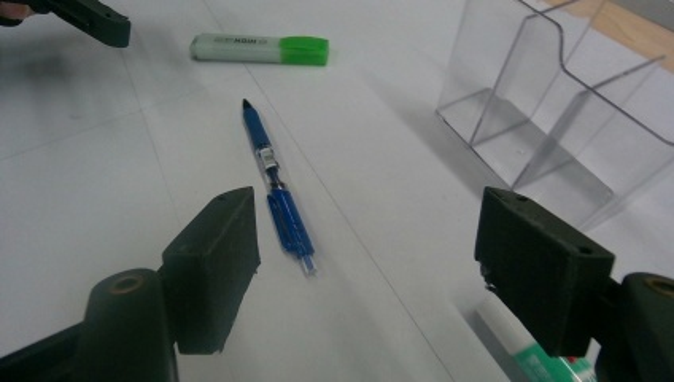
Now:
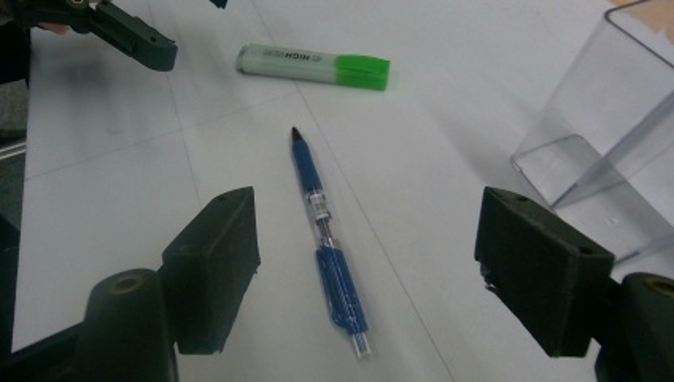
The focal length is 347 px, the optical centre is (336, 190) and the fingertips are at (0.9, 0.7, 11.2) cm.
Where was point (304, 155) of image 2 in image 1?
[253, 119]
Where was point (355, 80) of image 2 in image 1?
[298, 58]
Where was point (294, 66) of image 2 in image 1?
[243, 49]
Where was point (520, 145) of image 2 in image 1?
[440, 98]
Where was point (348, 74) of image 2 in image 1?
[292, 52]
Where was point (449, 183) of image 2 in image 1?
[384, 135]
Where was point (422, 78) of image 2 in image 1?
[358, 54]
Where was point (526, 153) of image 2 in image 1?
[448, 105]
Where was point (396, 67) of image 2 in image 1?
[335, 46]
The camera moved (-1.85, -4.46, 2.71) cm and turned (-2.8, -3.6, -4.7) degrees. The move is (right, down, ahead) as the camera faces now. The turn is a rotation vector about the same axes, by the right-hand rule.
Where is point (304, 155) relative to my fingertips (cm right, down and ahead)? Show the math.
Same point in image 1: (253, 119)
Lens distortion: small
With the camera's turn undone = (253, 119) rotated by (2.8, 3.6, 4.7) degrees = (282, 96)
Disparity in y = 96 − 155 = -59 px
Pixels from centre = 96 − 190 = -94 px
Depth = (focal length × move down − pixels from centre × move ahead) ÷ disparity = (347 × (-4.46) − (-94) × 2.71) ÷ (-59) = (-1547.62 − (-254.74)) ÷ (-59) = -1292.88 ÷ (-59) = 21.9 cm
Right of the camera = (x − centre x) × depth ÷ focal length = (304 − 336) × 21.9 ÷ 347 = -2.0 cm
Down from the camera = (y − centre y) × depth ÷ focal length = (155 − 190) × 21.9 ÷ 347 = -2.2 cm
Offset = (right, down, depth) − fingertips = (-2.0, -2.2, 21.9) − (0.9, 0.7, 11.2) = (-2.9, -2.9, 10.7) cm
Would the fingertips close on that exact spot? no
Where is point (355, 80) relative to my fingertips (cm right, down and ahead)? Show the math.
Same point in image 1: (298, 58)
Lens distortion: small
With the camera's turn undone = (298, 58) rotated by (2.8, 3.6, 4.7) degrees = (331, 37)
Disparity in y = 37 − 80 = -43 px
Pixels from centre = 37 − 190 = -153 px
Depth = (focal length × move down − pixels from centre × move ahead) ÷ disparity = (347 × (-4.46) − (-153) × 2.71) ÷ (-43) = (-1547.62 − (-414.63)) ÷ (-43) = -1132.99 ÷ (-43) = 26.3 cm
Right of the camera = (x − centre x) × depth ÷ focal length = (355 − 336) × 26.3 ÷ 347 = 1.4 cm
Down from the camera = (y − centre y) × depth ÷ focal length = (80 − 190) × 26.3 ÷ 347 = -8.3 cm
Offset = (right, down, depth) − fingertips = (1.4, -8.3, 26.3) − (0.9, 0.7, 11.2) = (0.5, -9.0, 15.1) cm
Would the fingertips close on that exact spot? no
